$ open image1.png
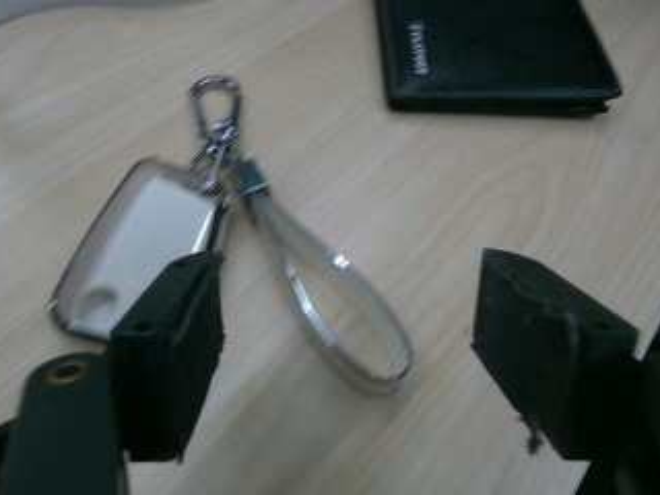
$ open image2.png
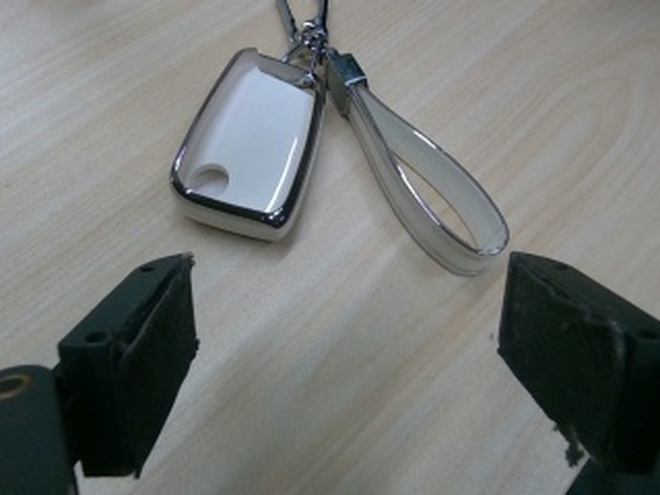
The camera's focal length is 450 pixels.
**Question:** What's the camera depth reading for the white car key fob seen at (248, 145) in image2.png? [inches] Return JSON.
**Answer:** {"value_in": 5.8}

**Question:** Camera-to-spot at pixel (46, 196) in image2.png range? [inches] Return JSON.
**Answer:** {"value_in": 5.7}

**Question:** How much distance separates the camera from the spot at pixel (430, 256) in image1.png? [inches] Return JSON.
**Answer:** {"value_in": 6.3}

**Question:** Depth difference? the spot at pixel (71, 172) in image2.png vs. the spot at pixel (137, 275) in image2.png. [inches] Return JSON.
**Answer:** {"value_in": 2.6}

